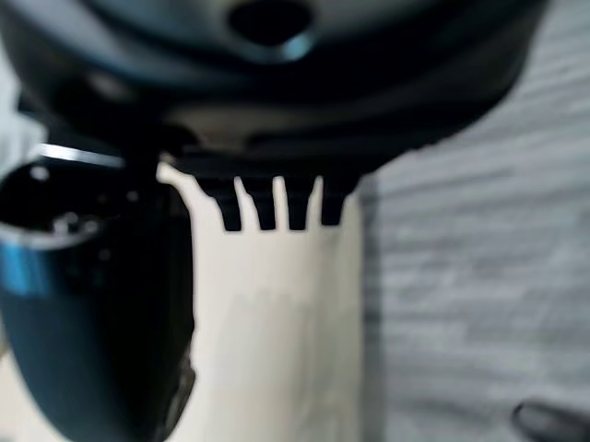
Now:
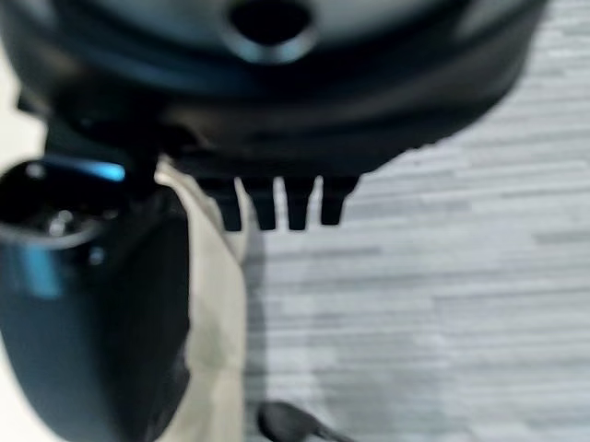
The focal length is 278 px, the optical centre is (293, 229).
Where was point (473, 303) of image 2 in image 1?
out of view
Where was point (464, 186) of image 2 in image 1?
out of view
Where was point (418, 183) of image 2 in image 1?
[553, 100]
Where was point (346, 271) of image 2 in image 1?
[467, 200]
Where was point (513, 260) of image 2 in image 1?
out of view
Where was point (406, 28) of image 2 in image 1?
on the gripper
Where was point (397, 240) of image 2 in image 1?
[529, 163]
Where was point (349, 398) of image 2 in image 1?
[478, 313]
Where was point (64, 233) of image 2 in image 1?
on the gripper
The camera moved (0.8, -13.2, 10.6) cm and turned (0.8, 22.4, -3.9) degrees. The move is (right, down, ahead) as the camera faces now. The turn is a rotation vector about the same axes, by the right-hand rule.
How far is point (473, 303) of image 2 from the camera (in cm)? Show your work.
Same point in image 1: out of view, so can't triangulate
Estimated depth ≈ 55.7 cm
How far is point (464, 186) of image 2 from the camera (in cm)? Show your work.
Same point in image 1: out of view, so can't triangulate
Estimated depth ≈ 66.4 cm
